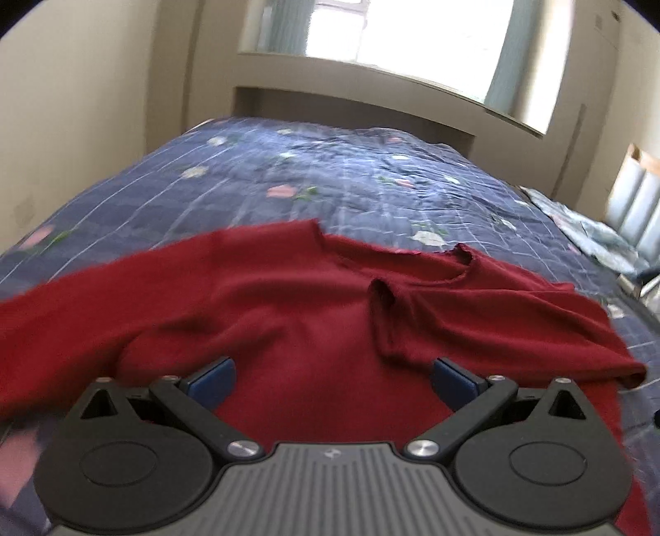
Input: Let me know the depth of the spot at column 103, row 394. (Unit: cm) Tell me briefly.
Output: The camera is separated from the spot at column 103, row 394 by 7.3 centimetres.
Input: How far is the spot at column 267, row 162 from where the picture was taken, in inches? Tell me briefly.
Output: In camera coordinates, the spot at column 267, row 162 has a depth of 21.8 inches.
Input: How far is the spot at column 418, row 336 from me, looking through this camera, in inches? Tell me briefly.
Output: Along the camera's viewing axis, the spot at column 418, row 336 is 8.6 inches out.
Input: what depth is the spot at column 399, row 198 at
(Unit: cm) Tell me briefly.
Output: Measured from the camera, the spot at column 399, row 198 is 51.7 centimetres away.
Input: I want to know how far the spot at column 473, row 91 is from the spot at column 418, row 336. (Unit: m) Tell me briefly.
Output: The spot at column 473, row 91 and the spot at column 418, row 336 are 2.365 metres apart.
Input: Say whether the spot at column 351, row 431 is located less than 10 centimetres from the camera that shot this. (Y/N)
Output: N
